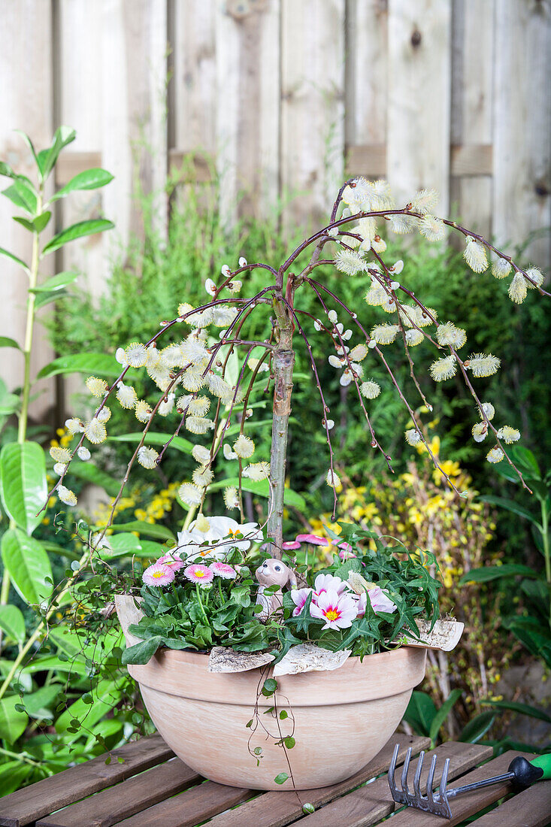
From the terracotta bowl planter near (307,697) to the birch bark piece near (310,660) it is 0.04 m.
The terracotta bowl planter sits 1.32 m from the camera.
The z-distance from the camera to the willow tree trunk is 1.48 m.
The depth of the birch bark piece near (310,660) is 1.31 m.
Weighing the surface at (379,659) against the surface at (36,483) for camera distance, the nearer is the surface at (379,659).
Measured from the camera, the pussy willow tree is 1.42 m away.
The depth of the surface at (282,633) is 1.34 m.
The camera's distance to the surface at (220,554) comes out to 1.49 m.
